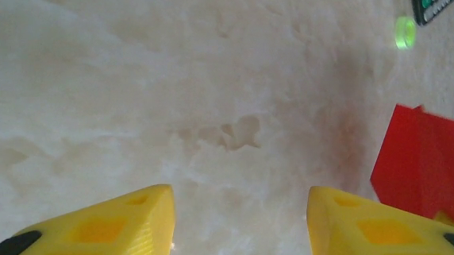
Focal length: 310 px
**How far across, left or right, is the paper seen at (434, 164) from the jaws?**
0.192 metres right

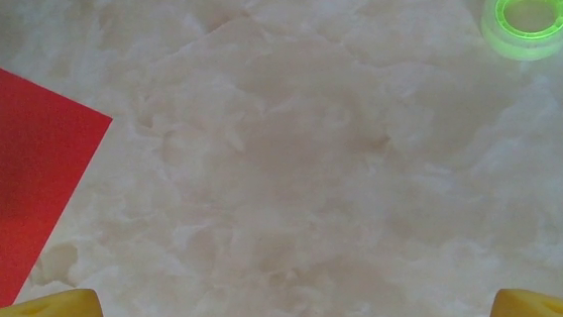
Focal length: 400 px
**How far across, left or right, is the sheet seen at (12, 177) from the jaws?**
0.206 metres left

